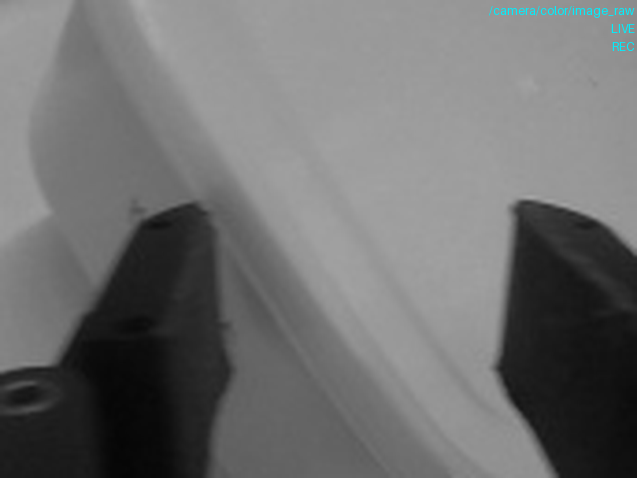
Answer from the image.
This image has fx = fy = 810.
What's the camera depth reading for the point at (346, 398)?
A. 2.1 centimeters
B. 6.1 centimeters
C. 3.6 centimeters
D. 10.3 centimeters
D.
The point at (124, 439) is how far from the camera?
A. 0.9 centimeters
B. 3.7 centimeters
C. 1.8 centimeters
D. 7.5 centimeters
D.
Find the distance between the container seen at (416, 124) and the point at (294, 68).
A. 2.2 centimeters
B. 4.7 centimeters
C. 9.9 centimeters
A.
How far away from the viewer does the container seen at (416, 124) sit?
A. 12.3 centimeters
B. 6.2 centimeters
A.
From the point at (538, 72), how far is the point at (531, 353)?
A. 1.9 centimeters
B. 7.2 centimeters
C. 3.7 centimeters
B.
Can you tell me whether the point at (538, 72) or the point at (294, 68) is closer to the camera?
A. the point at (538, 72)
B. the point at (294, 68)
B.
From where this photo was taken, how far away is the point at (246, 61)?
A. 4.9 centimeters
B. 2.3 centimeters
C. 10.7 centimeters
C.
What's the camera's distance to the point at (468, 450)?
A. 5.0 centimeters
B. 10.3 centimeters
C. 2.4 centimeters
B.
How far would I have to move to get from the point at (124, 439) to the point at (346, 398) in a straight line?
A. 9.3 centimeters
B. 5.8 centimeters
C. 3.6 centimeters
C.
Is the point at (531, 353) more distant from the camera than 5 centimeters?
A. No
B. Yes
B.
